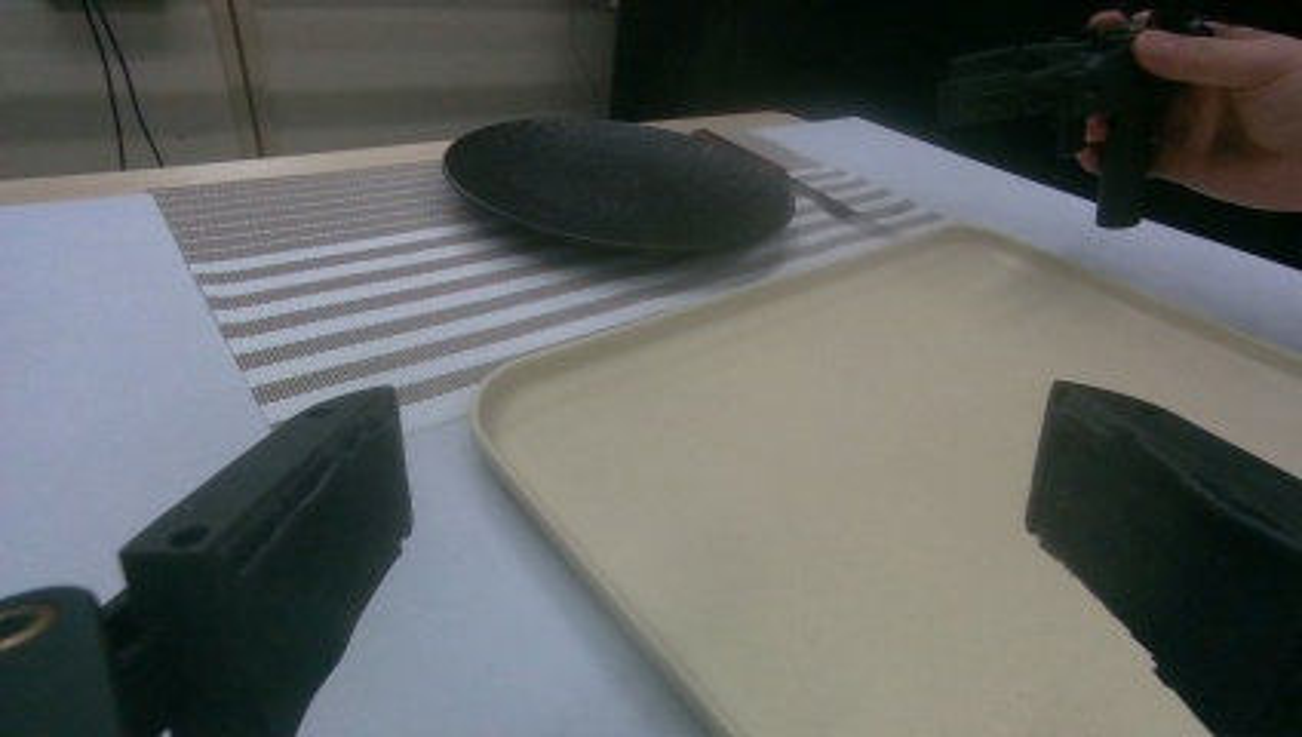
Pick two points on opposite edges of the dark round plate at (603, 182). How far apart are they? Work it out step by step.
Real size: about 20.5 cm
Edge pixels: (443, 168), (791, 200)
Size in the image = sqrt((791 - 443)^2 + (200 - 168)^2) = 349 px
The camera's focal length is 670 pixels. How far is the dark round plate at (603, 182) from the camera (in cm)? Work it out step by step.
Distance from the camera = focal length * real size / size in the image = 670 * 20.5 / 349 = 39.4 cm
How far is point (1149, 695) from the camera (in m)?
0.18
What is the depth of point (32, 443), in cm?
20.4
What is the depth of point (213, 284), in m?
0.29
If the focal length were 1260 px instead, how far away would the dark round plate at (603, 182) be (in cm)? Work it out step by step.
Distance from the camera = focal length * real size / size in the image = 1260 * 20.5 / 349 = 74.0 cm
